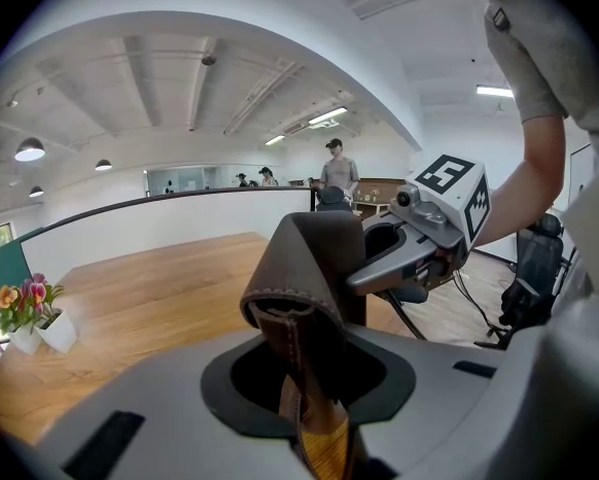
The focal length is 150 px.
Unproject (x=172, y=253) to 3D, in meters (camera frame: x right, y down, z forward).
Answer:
(-0.539, 0.058, 0.553)

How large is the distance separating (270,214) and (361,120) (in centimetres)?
461.7

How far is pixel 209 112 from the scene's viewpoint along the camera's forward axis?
3.695 metres

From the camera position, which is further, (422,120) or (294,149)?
(294,149)

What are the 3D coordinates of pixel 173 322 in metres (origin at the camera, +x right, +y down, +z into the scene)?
(-0.253, 0.165, 0.240)

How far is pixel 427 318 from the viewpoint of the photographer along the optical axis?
107.9 cm

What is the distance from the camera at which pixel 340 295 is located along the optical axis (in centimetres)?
14.3

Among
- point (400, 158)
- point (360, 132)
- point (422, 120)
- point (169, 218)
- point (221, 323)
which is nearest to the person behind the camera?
point (221, 323)

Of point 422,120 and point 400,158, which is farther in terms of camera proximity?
point 400,158

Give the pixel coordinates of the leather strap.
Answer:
(305, 278)

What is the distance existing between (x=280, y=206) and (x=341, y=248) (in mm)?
896

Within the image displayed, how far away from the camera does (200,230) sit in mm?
723

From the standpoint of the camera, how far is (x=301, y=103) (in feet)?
11.273

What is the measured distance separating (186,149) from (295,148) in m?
4.188

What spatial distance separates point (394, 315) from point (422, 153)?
4.129 m

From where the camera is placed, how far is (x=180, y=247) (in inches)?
24.33

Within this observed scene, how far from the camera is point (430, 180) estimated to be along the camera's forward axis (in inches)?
5.35

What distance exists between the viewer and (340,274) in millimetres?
141
